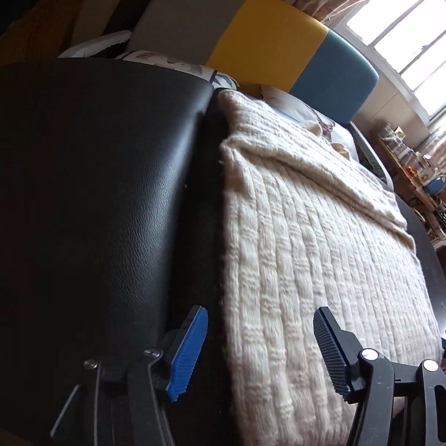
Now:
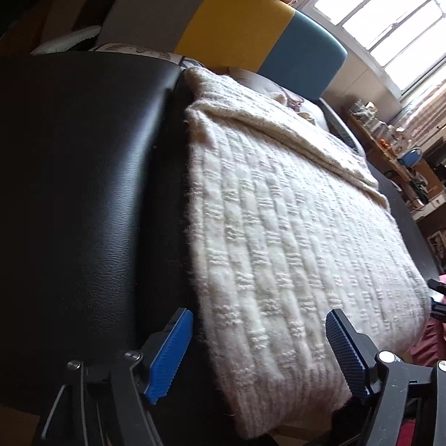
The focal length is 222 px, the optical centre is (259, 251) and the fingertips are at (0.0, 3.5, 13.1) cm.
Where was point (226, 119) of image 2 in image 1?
[263, 159]
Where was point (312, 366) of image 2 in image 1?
[328, 428]
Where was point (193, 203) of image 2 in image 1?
[228, 270]
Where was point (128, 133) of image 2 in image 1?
[156, 167]
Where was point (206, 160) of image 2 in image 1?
[243, 214]
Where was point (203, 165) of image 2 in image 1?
[239, 221]
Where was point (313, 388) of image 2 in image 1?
[326, 445]
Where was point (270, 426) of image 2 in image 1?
out of view
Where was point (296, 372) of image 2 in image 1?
[314, 434]
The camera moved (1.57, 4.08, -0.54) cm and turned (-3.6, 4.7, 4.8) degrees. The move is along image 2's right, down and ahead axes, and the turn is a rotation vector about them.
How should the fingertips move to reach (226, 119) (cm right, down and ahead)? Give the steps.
In image 1: (263, 159)
Lens distortion: too large to triangulate
Depth by eye ≈ 22.4 cm
Right of the camera ≈ -3.8 cm
Down from the camera ≈ -15.3 cm
From the fingertips = (right, down, depth) - fingertips = (-3.8, -15.3, 22.4) - (0.0, 3.5, 13.1) = (-3.8, -18.8, 9.3) cm
Is that point where the fingertips would close? no
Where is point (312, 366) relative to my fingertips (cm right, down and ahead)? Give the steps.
In image 1: (328, 428)
Lens distortion: too large to triangulate
Depth by eye ≈ 14.1 cm
Right of the camera ≈ 3.8 cm
Down from the camera ≈ 8.3 cm
From the fingertips = (right, down, depth) - fingertips = (3.8, 8.3, 14.1) - (0.0, 3.5, 13.1) = (3.8, 4.8, 1.0) cm
Is that point where the fingertips would close? no
